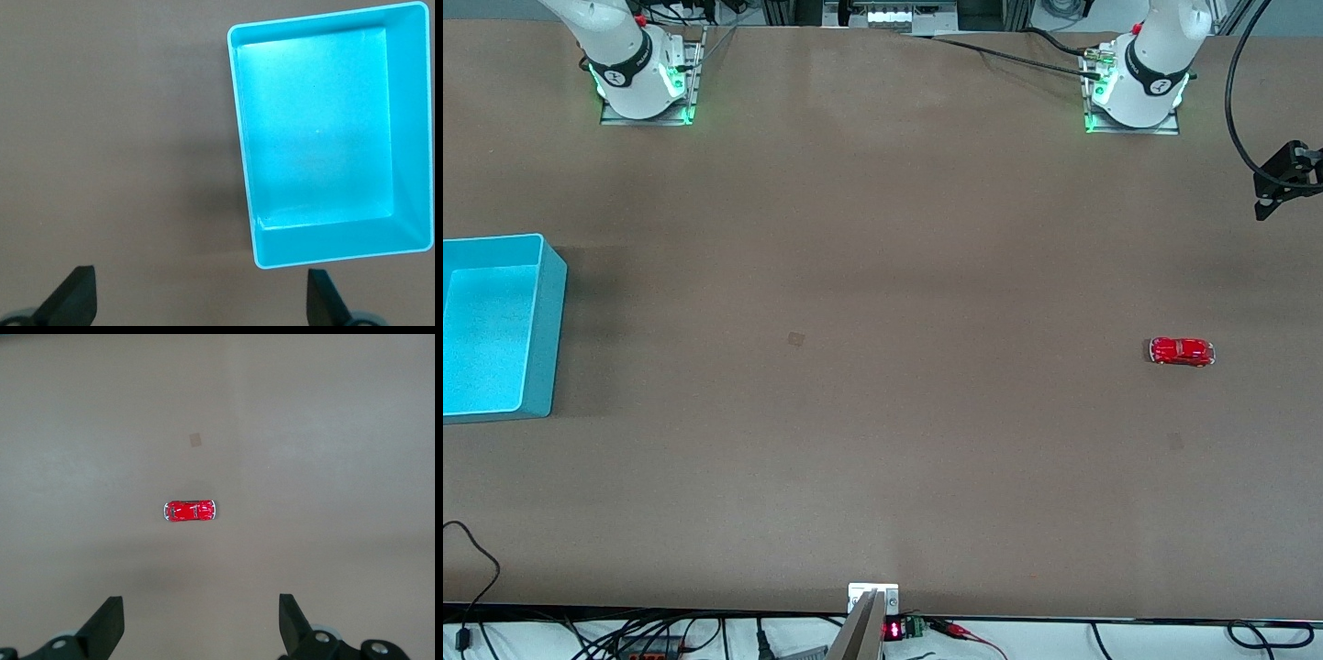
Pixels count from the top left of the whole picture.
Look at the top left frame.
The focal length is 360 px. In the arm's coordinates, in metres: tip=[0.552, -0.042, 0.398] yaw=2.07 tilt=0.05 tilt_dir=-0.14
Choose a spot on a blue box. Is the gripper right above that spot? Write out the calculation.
Blue box: at (413, 127)
Spot straight below the gripper: (226, 146)
Offset right in the picture ≈ 0.255 m
Offset up in the picture ≈ 0.031 m
Picture right, in the arm's axes = (cos(yaw), sin(yaw)) = (cos(2.07), sin(2.07)) = (-0.479, 0.878)
Picture up, in the arm's axes = (-sin(yaw), cos(yaw)) = (-0.878, -0.479)
Move = offset right * picture right + offset up * picture up = 0.255 * (-0.479, 0.878) + 0.031 * (-0.878, -0.479) = (-0.149, 0.209) m
Goal = tip + move = (0.552, -0.042) + (-0.149, 0.209) = (0.403, 0.167) m
Distance to move = sqrt((-0.149)^2 + 0.209^2) = 0.257 m
Lined up (within 0.02 m)? 0.257 >= 0.02, so no
